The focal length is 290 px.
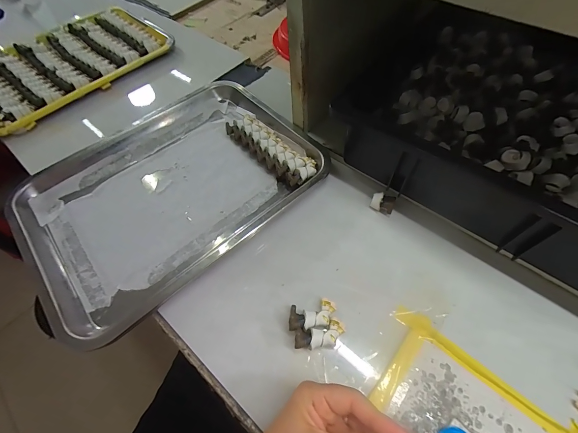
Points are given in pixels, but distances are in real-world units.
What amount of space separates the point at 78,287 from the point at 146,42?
46.0 centimetres

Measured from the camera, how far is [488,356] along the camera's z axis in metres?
0.27

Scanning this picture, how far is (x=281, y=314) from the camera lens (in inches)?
11.74

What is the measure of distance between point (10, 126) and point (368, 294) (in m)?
0.57

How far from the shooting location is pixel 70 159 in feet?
1.25

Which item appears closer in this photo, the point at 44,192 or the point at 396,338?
the point at 396,338

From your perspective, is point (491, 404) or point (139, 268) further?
point (139, 268)

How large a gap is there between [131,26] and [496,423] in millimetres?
815

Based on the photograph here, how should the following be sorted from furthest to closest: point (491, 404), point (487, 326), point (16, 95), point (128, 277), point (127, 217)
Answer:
1. point (16, 95)
2. point (127, 217)
3. point (128, 277)
4. point (487, 326)
5. point (491, 404)

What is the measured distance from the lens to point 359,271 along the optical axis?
31.6cm

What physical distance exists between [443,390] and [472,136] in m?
0.25

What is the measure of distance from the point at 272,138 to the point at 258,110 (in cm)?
7.2

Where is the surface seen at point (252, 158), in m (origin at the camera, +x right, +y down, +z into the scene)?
(-0.050, -0.080, 0.394)

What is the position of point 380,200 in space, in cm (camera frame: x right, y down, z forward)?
(10.9, -1.8, 34.3)

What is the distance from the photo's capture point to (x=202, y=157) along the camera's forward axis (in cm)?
40.3

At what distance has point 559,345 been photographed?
27.4cm

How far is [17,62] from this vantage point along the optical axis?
53.6 cm

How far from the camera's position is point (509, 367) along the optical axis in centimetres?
26.8

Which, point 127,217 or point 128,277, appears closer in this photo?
point 128,277

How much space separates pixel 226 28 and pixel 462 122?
525mm

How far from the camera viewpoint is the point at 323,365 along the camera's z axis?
0.886 ft

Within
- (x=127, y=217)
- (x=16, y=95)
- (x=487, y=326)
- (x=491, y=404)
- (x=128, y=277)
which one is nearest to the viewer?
(x=491, y=404)

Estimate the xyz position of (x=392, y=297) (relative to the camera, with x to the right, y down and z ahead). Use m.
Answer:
(0.108, 0.084, 0.301)
